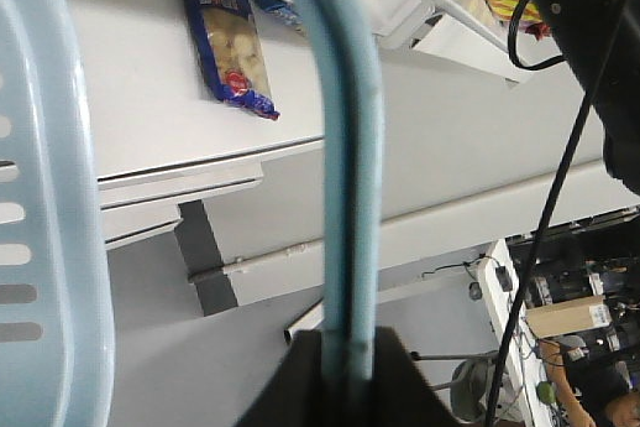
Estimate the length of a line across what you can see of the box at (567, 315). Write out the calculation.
Real size ~ 10.0 cm
Edge pixels: (565, 302), (571, 332)
Size in pixels = sqrt((571 - 565)**2 + (332 - 302)**2) = 31 px
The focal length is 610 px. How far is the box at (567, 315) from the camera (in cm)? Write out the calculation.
Distance from the camera = focal length * real size / size in pixels = 610 * 10.0 / 31 = 196.8 cm
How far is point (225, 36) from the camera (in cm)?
70.8
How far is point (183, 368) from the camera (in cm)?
151.5
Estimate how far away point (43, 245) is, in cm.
24.5
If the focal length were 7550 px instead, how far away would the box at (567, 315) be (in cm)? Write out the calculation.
Distance from the camera = focal length * real size / size in pixels = 7550 * 10.0 / 31 = 2435.5 cm
